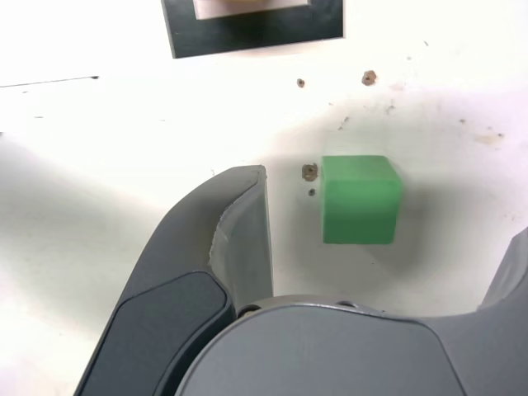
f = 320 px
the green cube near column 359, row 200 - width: 4.0 cm
